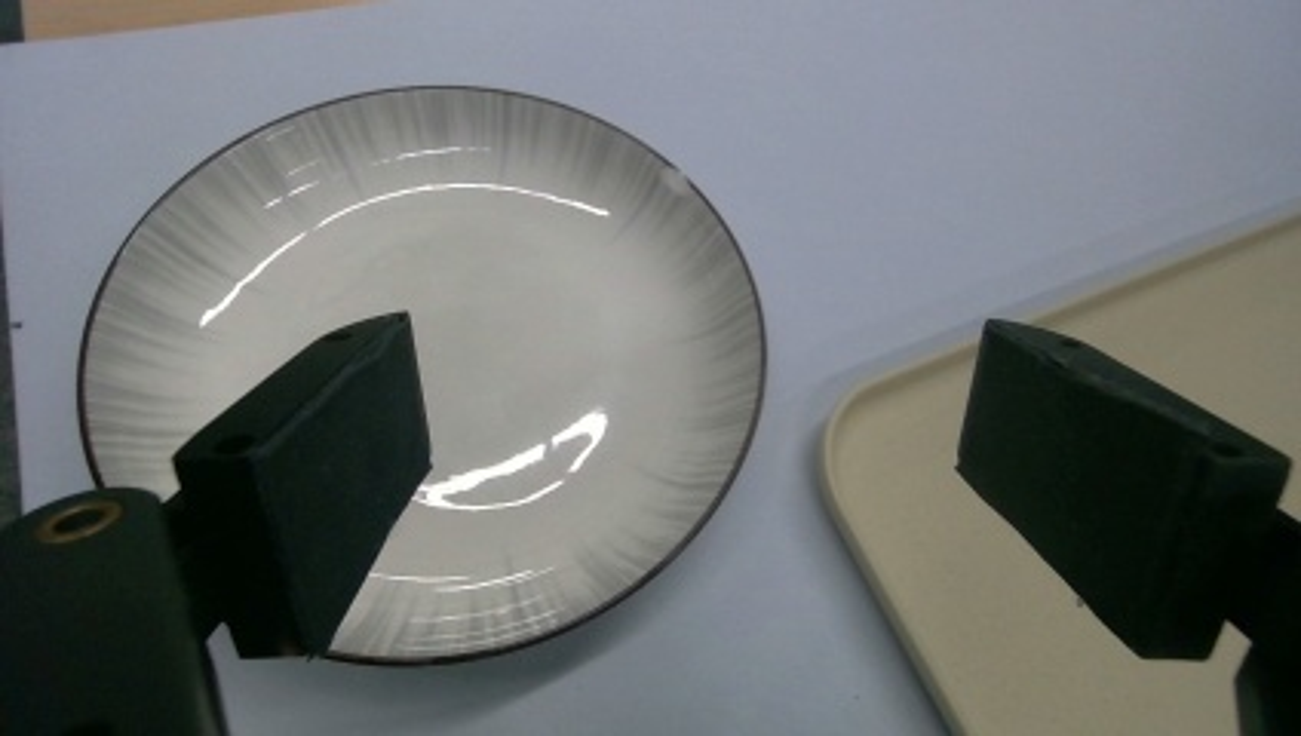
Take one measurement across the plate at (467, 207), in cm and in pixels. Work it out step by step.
Physical size ≈ 17.7 cm
Opposite edges: (187, 177), (683, 543)
Apparent size = √((683 - 187)² + (543 - 177)²) = 616 px
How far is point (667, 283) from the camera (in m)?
0.23
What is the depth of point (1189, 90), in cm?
34.5
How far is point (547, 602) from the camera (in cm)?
16.9
